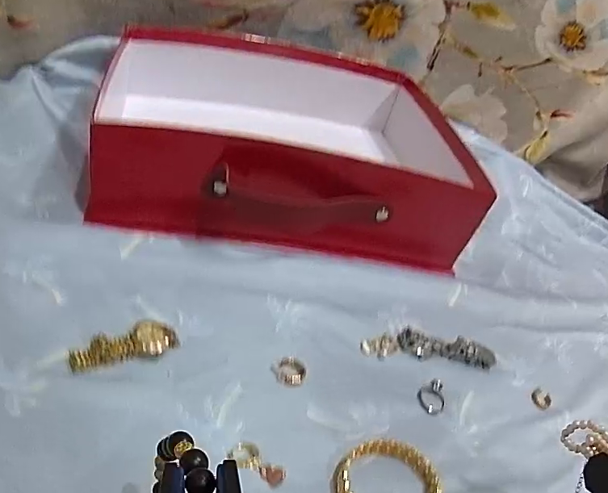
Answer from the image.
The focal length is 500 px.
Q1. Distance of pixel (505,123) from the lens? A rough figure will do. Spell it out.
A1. twenty-nine inches

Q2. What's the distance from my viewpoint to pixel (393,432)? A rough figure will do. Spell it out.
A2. eleven inches

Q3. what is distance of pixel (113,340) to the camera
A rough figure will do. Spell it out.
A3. ten inches

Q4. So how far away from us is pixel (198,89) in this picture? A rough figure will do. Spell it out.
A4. twenty-two inches

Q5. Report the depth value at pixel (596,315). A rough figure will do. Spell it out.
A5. twenty inches

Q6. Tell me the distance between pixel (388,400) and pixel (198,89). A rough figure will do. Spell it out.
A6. sixteen inches

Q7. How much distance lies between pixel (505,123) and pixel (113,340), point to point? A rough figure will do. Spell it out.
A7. twenty-eight inches

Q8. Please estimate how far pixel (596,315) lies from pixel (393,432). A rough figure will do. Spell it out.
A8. fifteen inches

